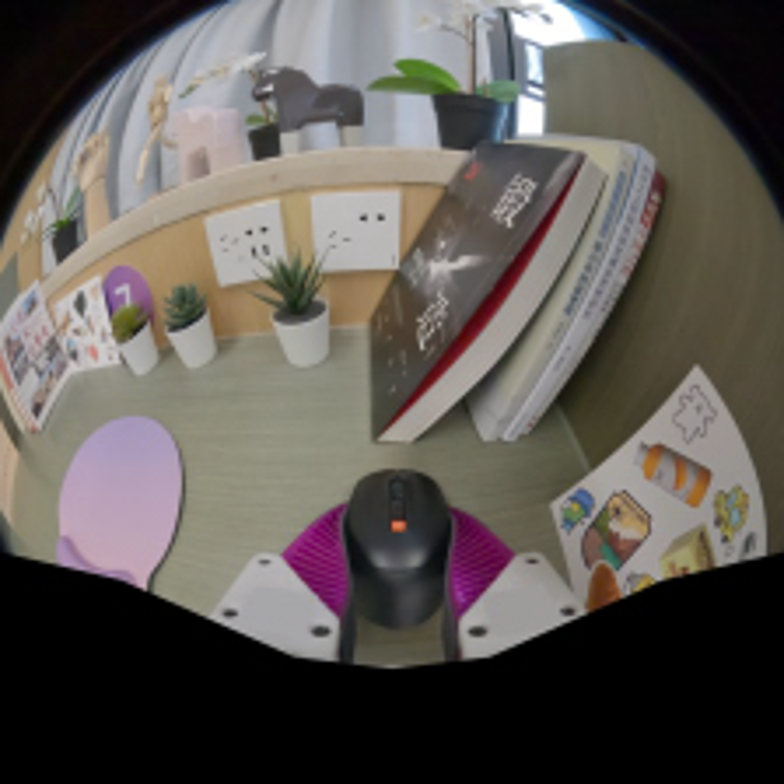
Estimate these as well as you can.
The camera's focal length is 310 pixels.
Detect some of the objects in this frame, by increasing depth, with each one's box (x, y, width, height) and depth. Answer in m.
1. white paperback book: [504, 150, 150, 291]; 0.128 m
2. white paperback book: [378, 158, 228, 283]; 0.141 m
3. black hardcover book: [371, 144, 213, 294]; 0.158 m
4. white paperback book: [466, 133, 174, 308]; 0.220 m
5. white wall socket: [206, 200, 81, 87]; 0.271 m
6. white wall socket: [312, 192, 90, 81]; 0.281 m
7. small potted succulent: [164, 284, 53, 84]; 0.282 m
8. small potted succulent: [252, 252, 77, 116]; 0.293 m

